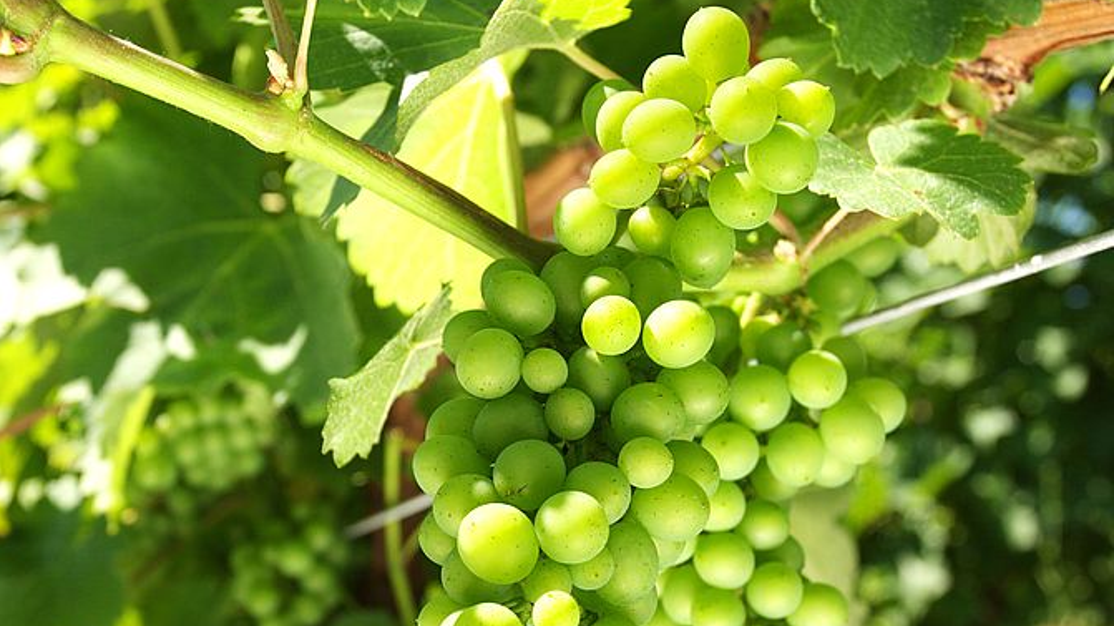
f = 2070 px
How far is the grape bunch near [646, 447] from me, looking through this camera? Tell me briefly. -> Estimated at 15.8 in.
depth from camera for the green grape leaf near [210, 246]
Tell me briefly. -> 25.6 in from the camera.
